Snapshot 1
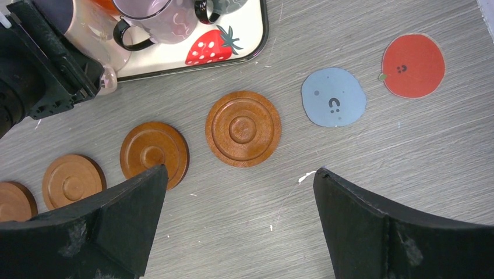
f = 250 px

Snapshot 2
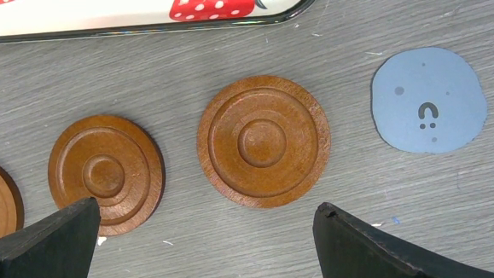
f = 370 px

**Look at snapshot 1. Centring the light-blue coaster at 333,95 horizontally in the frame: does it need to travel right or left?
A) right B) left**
B

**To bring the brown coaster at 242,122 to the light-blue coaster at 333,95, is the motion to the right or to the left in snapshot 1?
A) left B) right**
B

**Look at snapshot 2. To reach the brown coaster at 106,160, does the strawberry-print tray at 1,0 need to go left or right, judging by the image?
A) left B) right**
B

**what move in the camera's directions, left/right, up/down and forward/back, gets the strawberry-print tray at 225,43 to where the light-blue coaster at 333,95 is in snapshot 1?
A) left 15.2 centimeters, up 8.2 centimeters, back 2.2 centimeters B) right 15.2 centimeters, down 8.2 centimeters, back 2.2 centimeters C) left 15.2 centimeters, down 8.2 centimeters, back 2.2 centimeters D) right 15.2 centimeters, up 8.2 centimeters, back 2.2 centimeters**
B

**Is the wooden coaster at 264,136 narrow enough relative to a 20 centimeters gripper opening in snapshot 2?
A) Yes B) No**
A

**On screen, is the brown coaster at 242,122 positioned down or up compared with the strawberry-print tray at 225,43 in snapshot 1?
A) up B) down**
B

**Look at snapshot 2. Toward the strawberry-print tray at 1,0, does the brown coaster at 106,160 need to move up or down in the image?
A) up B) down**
A

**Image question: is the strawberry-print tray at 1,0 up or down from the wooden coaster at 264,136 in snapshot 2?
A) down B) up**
B

